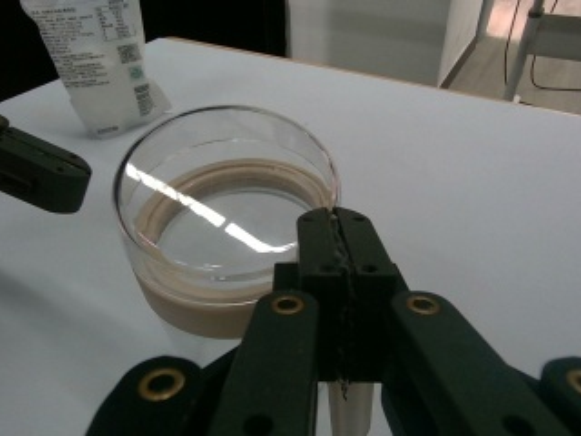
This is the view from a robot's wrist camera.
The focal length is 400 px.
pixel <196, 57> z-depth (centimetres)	54
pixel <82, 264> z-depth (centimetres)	27
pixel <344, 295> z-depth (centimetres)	8
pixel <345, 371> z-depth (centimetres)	8
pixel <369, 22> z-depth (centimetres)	161
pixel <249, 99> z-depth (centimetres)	43
